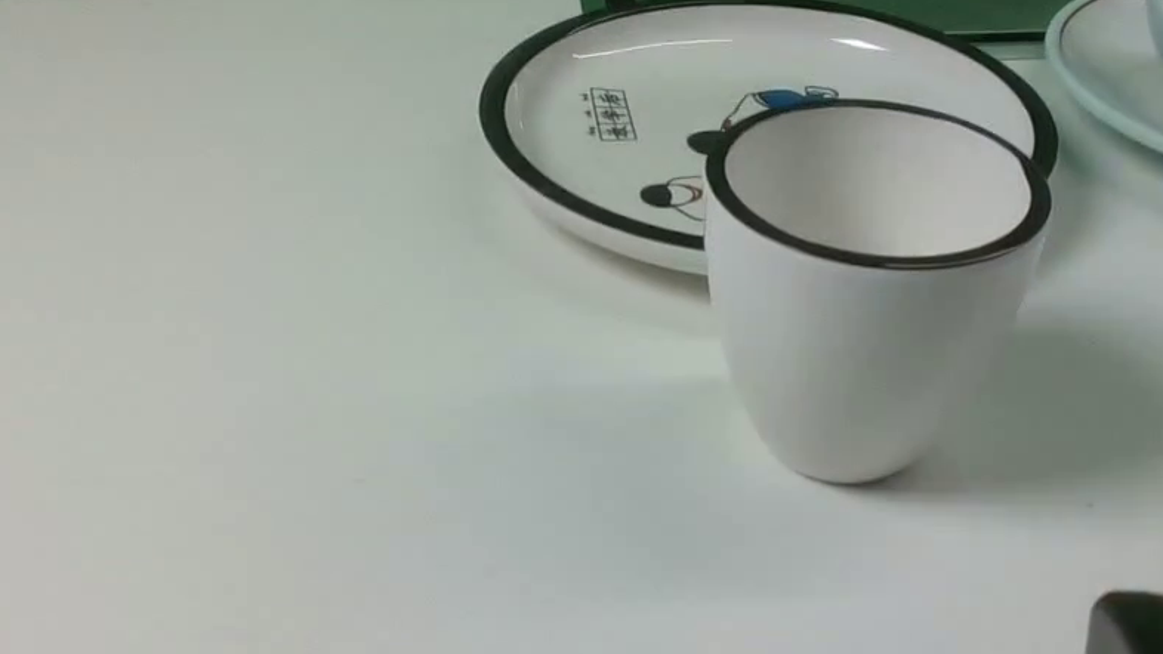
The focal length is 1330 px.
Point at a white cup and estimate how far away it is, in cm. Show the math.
Location: (881, 206)
Endpoints: (878, 102), (878, 478)
Size in pixels = 478 − 102 = 376 px
True size ≈ 9.1 cm
Distance from the camera = focal length × true size / size in pixels = 1330 × 9.1 / 376 = 32.2 cm
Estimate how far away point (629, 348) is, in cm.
36.7
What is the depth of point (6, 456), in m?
0.32
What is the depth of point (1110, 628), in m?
0.11
